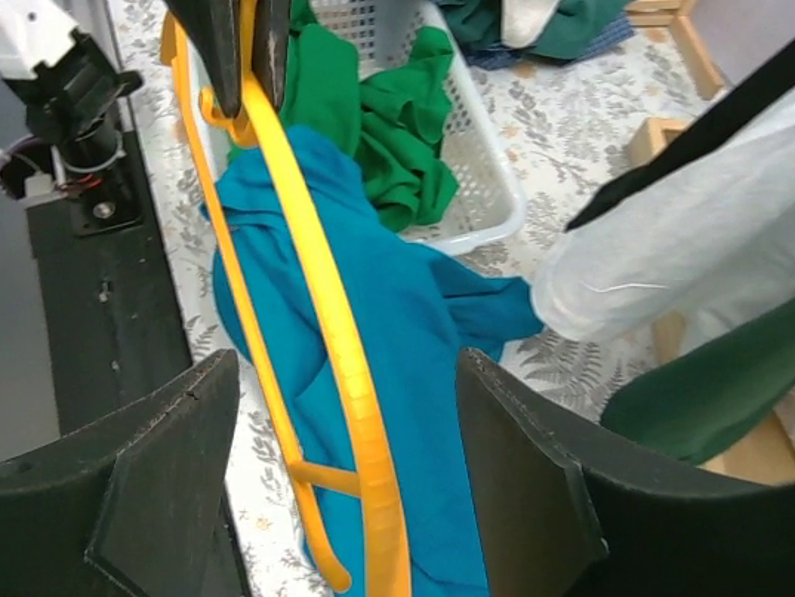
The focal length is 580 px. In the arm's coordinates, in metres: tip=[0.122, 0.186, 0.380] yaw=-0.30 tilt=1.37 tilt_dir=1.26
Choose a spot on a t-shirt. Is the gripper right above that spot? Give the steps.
T-shirt: at (441, 369)
Spot straight below the gripper: (346, 375)
Offset right in the picture ≈ 0.085 m
Offset up in the picture ≈ 0.109 m
Picture right, in the arm's axes = (cos(yaw), sin(yaw)) = (cos(-0.30), sin(-0.30)) = (0.955, -0.296)
Picture up, in the arm's axes = (-sin(yaw), cos(yaw)) = (0.296, 0.955)
Move = offset right × picture right + offset up × picture up = 0.085 × (0.955, -0.296) + 0.109 × (0.296, 0.955) = (0.113, 0.079) m
New position = tip + move = (0.122, 0.186) + (0.113, 0.079) = (0.235, 0.265) m
Distance to move = √(0.113² + 0.079²) = 0.138 m
Lined up (within 0.02 m)? 0.138 ≥ 0.02, so no
